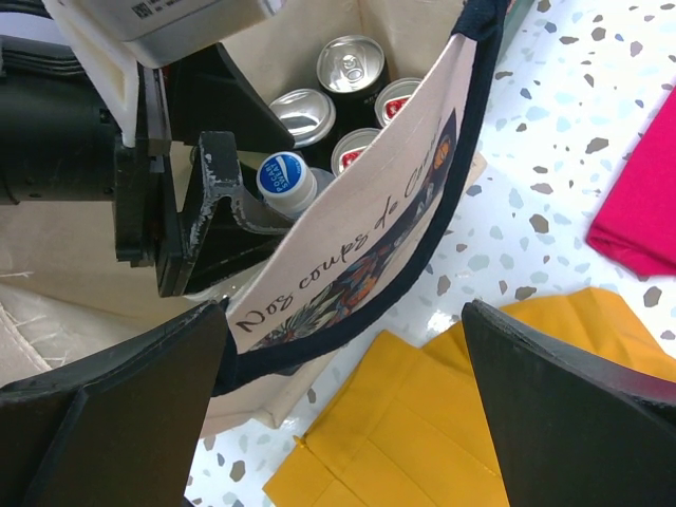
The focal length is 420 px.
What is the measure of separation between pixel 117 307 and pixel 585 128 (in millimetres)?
467

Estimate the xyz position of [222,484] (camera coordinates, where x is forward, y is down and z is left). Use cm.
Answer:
(38.7, 21.1, 11.7)

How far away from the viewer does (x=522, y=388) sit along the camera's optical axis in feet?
0.332

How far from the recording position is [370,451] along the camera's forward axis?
321 mm

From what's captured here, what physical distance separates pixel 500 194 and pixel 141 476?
399 mm

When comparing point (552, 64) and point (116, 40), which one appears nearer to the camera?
point (116, 40)

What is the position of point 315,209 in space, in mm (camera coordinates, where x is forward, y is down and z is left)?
(168, -20, 12)

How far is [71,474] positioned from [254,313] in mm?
110

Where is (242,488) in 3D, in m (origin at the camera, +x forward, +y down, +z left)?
(0.382, 0.212, 0.096)

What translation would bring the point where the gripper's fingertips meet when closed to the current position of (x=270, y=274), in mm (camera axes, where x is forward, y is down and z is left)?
(19, -12, 29)

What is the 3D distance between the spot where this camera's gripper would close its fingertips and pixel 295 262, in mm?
37

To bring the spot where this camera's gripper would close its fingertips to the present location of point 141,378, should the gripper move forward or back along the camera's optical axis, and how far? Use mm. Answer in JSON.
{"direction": "back", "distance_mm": 61}

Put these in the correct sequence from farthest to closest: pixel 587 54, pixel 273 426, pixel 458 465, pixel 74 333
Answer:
1. pixel 587 54
2. pixel 273 426
3. pixel 458 465
4. pixel 74 333

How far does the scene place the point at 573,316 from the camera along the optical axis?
1.125 feet

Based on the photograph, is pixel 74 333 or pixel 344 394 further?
pixel 344 394

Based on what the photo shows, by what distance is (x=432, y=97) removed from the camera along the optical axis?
0.599 feet

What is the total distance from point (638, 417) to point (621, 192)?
0.393 metres

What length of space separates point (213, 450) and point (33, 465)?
379mm

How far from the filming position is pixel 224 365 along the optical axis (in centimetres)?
16.4

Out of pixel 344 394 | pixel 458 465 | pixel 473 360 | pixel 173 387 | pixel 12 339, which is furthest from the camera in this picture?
pixel 344 394

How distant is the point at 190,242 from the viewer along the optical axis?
0.497ft

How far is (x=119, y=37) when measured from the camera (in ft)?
0.370

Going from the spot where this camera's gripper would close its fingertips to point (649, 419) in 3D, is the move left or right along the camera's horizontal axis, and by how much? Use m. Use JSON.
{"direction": "right", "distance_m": 0.044}

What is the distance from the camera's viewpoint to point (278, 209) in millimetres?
235

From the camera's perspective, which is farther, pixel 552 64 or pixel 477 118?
pixel 552 64

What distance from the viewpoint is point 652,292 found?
14.24 inches

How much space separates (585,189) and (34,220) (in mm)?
446
